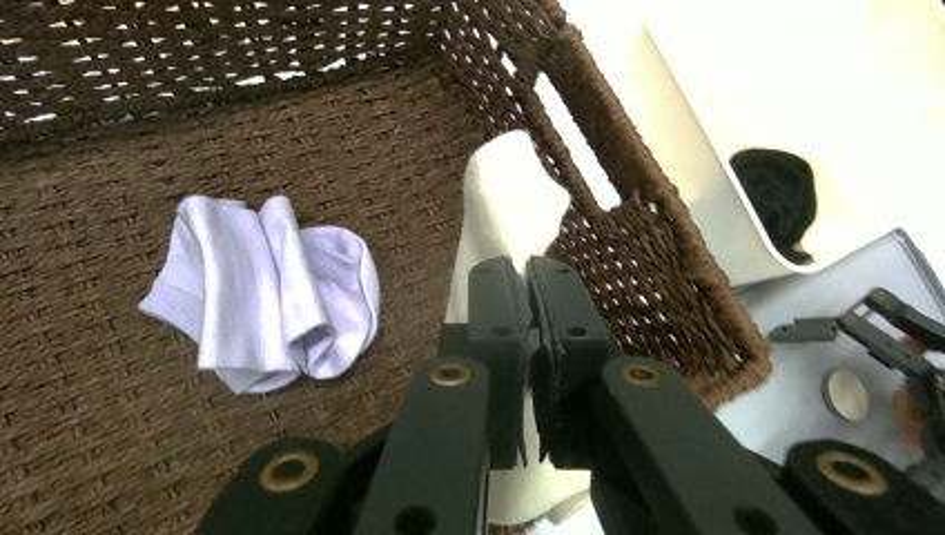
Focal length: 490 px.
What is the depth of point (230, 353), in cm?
20.3
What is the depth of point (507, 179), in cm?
10.8
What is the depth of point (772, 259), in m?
0.276
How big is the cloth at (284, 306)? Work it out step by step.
Actual size: about 11.4 cm
Edges: (170, 246), (363, 349)
Apparent size = sqrt((363 - 170)^2 + (349 - 246)^2) = 219 px
